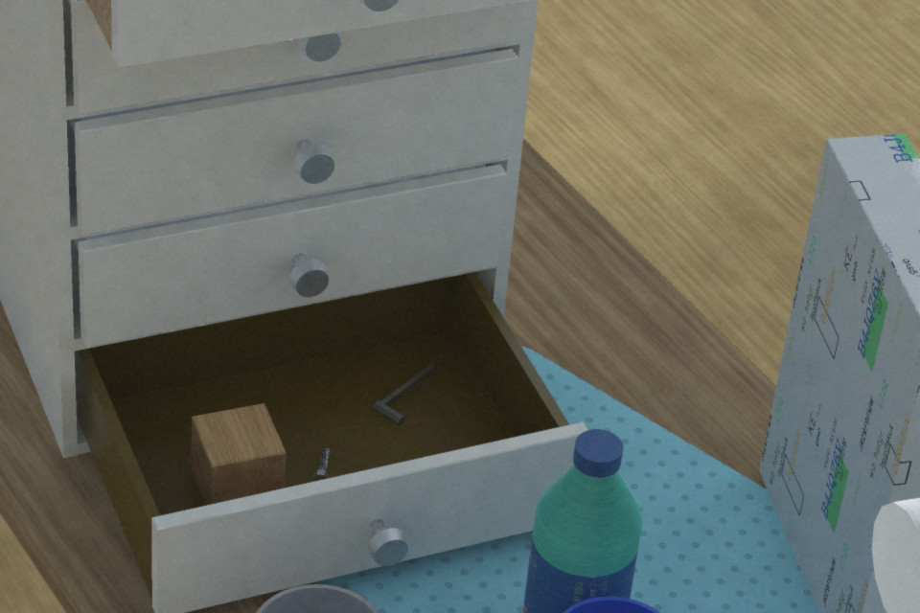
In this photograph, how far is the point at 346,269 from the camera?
179.7 cm

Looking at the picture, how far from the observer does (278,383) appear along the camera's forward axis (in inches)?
74.07

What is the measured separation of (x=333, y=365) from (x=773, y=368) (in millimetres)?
1109

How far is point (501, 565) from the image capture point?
5.819 ft

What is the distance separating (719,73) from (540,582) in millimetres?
1822

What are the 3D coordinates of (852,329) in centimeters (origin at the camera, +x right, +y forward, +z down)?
(25.3, 165.3, 1.5)

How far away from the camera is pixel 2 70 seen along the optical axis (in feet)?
5.777

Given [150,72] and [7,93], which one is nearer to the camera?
[150,72]

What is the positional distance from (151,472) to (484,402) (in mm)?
253

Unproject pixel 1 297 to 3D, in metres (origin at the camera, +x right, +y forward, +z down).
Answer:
(-0.348, 1.945, -0.007)

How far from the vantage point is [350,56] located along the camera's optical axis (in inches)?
66.06

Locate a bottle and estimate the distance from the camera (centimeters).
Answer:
(584, 531), 158.9 centimeters

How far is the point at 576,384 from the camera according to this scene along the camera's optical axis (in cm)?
192.4

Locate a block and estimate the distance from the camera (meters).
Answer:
[237, 454], 1.744 meters

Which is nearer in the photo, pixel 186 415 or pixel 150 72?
pixel 150 72

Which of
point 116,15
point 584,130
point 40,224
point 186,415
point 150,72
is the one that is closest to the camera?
point 116,15

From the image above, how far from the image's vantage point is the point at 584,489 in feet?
5.197

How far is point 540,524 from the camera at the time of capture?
1606 mm

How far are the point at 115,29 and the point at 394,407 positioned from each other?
47.7cm
